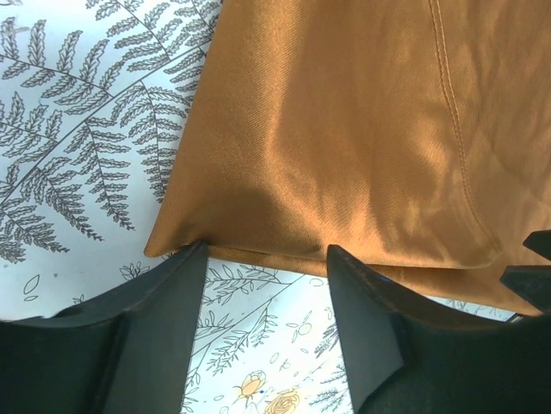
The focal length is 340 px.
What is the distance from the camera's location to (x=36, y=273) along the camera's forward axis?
0.425ft

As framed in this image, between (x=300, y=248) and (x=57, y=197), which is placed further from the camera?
(x=300, y=248)

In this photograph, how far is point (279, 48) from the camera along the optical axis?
0.127 meters

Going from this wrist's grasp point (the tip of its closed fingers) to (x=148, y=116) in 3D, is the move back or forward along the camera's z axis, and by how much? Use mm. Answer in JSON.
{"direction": "back", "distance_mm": 23}

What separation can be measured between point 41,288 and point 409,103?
0.189m

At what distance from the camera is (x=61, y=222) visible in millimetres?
127

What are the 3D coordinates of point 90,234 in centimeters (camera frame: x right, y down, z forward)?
(-7.1, 1.0, 13.3)

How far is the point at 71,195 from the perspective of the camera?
0.410 feet

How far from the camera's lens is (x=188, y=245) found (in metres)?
0.141

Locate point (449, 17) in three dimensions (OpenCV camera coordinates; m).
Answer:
(0.091, -0.096, 0.167)

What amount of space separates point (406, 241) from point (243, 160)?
0.388 feet

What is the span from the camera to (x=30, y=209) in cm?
12.1

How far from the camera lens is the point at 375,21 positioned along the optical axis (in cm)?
14.7

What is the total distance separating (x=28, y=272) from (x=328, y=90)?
143 mm

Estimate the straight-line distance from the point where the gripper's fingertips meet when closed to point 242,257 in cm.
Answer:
1.7

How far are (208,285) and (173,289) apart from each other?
0.068m

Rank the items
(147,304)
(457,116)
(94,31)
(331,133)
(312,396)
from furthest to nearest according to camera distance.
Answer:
(312,396) → (457,116) → (331,133) → (94,31) → (147,304)

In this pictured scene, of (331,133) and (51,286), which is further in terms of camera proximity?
(331,133)

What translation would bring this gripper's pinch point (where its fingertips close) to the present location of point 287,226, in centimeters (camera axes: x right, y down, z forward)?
(1.0, -1.1, 0.3)

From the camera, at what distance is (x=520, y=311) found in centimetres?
30.4

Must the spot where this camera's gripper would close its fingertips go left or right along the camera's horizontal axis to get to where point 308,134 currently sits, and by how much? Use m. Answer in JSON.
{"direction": "right", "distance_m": 0.019}

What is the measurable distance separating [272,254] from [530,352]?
129mm

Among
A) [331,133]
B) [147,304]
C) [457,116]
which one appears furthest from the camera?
[457,116]

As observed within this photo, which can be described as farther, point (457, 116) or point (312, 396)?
point (312, 396)

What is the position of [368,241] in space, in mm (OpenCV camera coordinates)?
(54, 17, 184)

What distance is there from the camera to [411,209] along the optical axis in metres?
0.194
